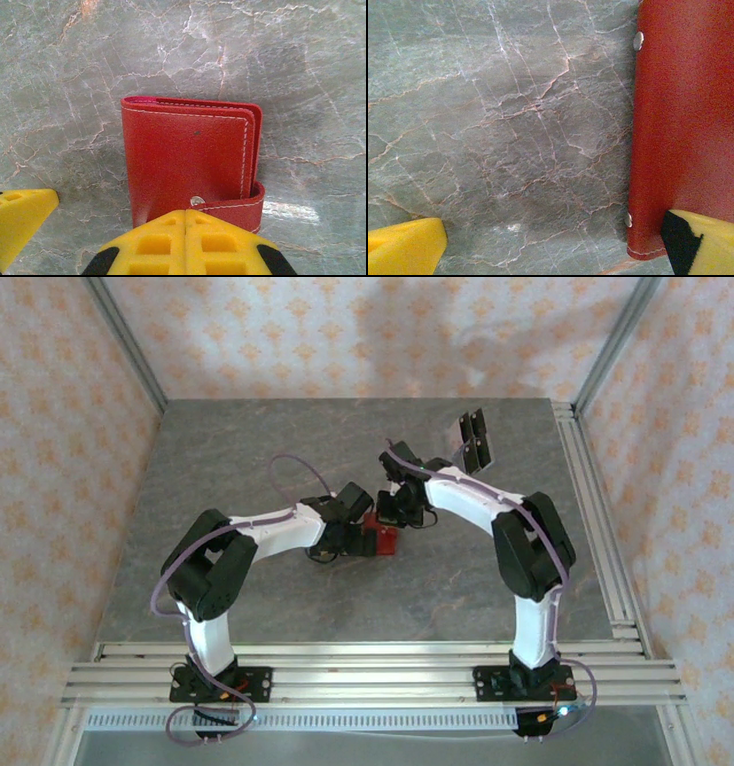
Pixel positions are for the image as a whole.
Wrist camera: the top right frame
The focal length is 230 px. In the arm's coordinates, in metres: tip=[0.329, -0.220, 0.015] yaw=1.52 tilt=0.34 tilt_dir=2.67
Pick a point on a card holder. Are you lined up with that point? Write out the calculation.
Card holder: pixel (683, 114)
Going straight down, the gripper lands at: (549, 216)
Offset right in the image ≈ 0.050 m
Offset up in the image ≈ 0.044 m
Image right, in the arm's axes = (cos(yaw), sin(yaw)) = (cos(1.52), sin(1.52)) = (0.051, 0.999)
Image up, in the arm's axes = (-sin(yaw), cos(yaw)) = (-0.999, 0.051)
Move = offset right · image right + offset up · image up = 0.050 · (0.051, 0.999) + 0.044 · (-0.999, 0.051) = (-0.041, 0.052) m
Goal = tip + move = (0.329, -0.220) + (-0.041, 0.052) = (0.288, -0.168) m
Length of the move = √((-0.041)² + 0.052²) = 0.066 m
Lined up (within 0.02 m)? 0.066 ≥ 0.02, so no
